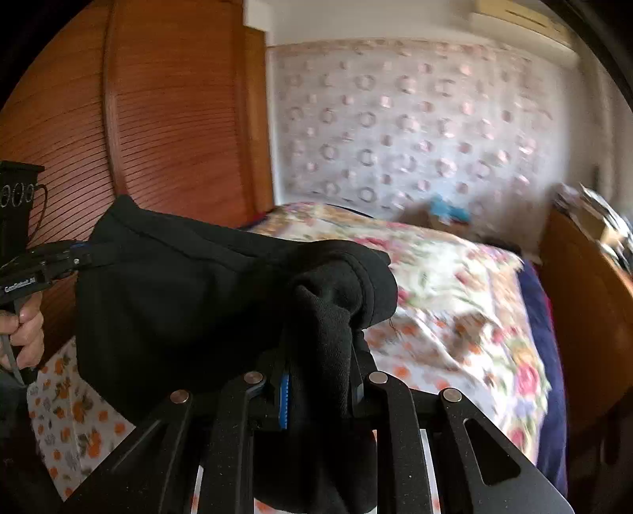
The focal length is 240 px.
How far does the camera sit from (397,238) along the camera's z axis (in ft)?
3.823

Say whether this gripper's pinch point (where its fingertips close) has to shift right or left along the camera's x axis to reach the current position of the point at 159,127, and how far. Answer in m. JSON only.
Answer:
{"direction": "left", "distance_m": 0.565}

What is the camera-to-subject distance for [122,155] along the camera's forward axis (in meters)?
0.559

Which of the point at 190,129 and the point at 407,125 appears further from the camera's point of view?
the point at 407,125

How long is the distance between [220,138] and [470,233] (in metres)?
1.759

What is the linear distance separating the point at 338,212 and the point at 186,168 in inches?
33.59

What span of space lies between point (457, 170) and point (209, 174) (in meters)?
1.657

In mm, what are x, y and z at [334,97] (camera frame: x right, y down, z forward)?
(150, -1362, 1586)

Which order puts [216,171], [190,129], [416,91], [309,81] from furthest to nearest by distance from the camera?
[309,81], [416,91], [216,171], [190,129]

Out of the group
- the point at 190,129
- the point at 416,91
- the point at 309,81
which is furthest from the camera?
the point at 309,81

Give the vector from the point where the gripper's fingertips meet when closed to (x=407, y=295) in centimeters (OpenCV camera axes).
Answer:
(33.3, 5.6, 71.3)

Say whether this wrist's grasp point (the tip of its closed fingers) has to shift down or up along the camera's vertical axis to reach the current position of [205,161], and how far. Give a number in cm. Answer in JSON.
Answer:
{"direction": "up", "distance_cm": 49.8}

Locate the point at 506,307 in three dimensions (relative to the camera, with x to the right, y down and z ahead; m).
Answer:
(0.754, 0.146, 0.744)

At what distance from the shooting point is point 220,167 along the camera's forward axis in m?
0.989

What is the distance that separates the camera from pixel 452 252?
105.9cm

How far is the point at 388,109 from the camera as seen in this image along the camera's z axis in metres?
1.482

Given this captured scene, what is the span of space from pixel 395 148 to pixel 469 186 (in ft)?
2.122

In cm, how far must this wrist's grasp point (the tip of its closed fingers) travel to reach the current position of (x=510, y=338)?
85.6

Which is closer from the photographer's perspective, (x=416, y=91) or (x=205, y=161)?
(x=205, y=161)

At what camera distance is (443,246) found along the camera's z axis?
43.14 inches

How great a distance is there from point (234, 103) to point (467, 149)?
1.566 meters

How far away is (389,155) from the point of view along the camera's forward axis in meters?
1.678

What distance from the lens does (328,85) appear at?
5.064ft

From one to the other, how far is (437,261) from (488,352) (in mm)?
512

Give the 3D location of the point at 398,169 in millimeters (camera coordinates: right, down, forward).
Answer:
(643, -778, 1706)

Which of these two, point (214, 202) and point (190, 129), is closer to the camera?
point (190, 129)

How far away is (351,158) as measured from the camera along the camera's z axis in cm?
182.2
